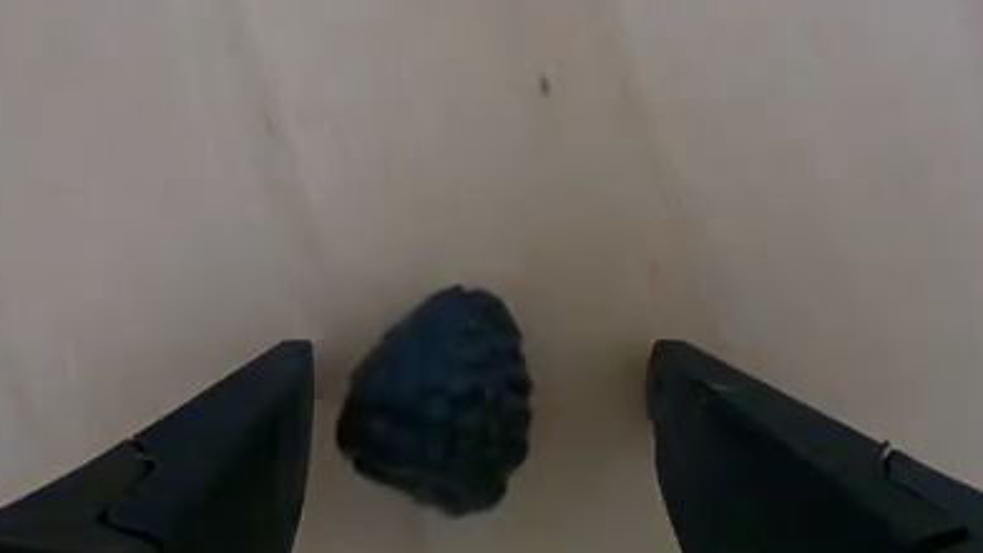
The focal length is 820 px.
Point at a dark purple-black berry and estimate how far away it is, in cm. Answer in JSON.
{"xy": [438, 408], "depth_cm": 10.2}
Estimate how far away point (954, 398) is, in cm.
10.9
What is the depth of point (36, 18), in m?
0.12
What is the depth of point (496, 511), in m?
0.11
